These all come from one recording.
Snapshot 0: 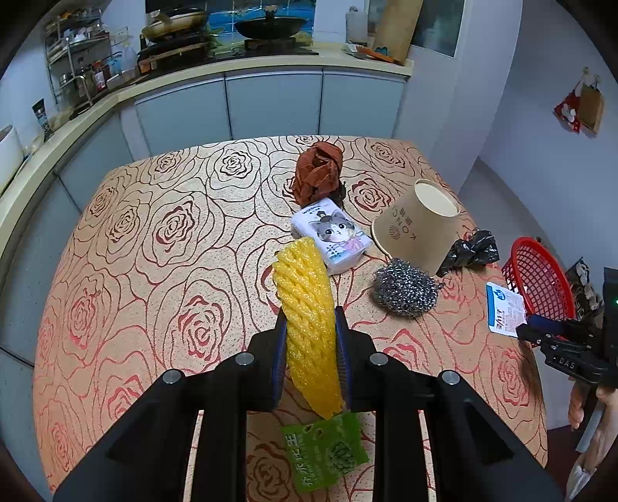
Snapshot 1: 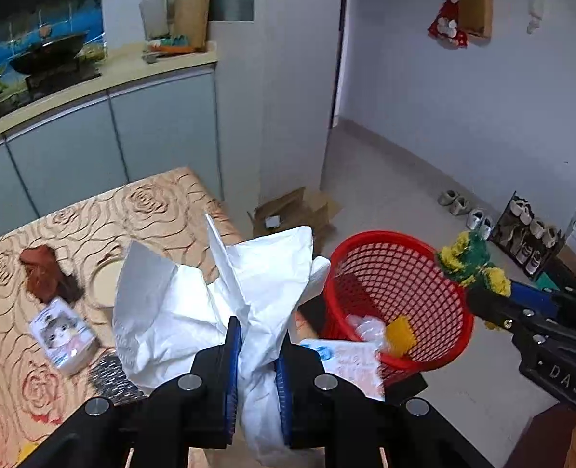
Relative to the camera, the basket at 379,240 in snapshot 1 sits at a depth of 16.1 inches.
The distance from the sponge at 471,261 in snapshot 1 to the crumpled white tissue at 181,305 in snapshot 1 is 6.7 inches.
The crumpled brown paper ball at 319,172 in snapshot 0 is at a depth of 9.0 inches.
